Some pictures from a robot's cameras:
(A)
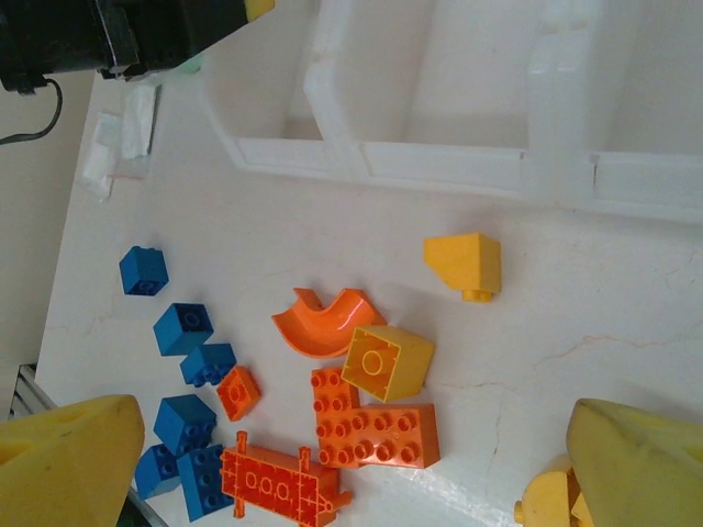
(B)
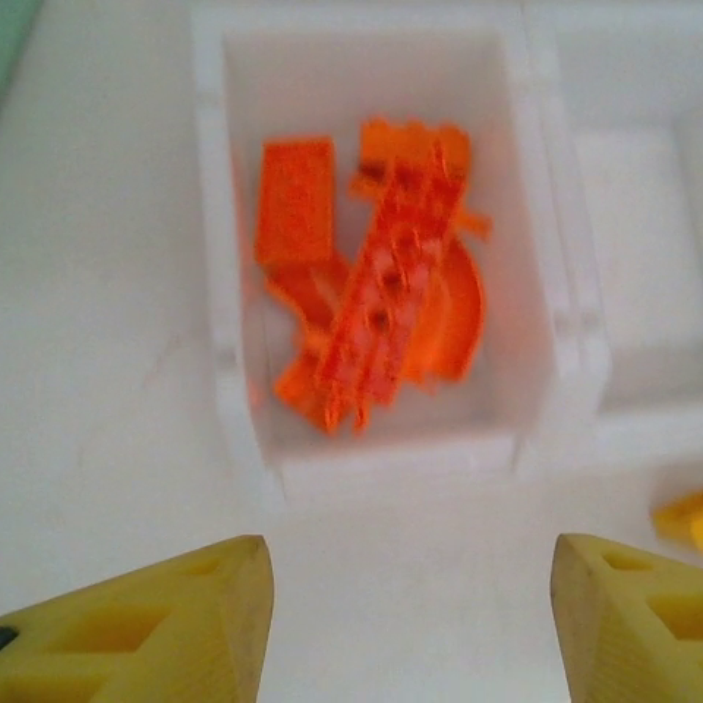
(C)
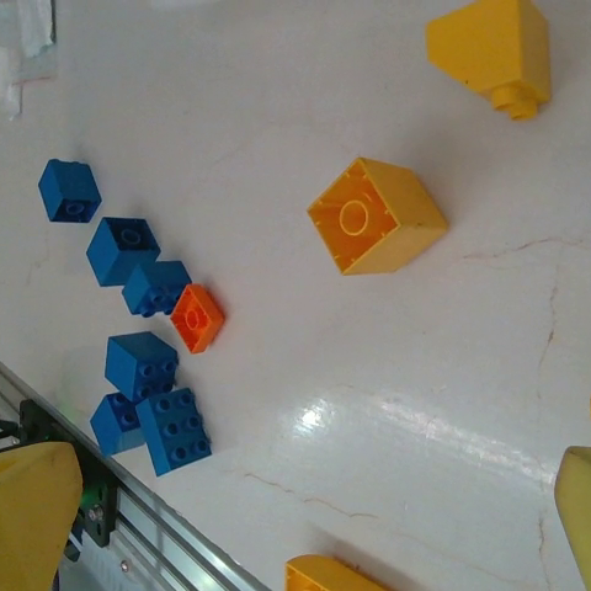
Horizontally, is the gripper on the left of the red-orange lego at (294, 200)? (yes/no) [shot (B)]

No.

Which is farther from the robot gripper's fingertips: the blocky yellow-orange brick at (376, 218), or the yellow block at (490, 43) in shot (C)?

The yellow block.

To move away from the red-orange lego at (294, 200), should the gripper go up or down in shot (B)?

Down.

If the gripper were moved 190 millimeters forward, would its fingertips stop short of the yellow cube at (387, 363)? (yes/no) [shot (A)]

No.

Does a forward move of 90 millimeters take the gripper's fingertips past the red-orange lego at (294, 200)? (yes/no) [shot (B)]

No.

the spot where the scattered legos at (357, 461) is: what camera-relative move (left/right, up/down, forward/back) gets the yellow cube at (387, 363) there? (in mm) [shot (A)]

Left 15 millimeters, down 70 millimeters, forward 35 millimeters.

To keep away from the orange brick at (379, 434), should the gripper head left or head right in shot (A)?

Left.

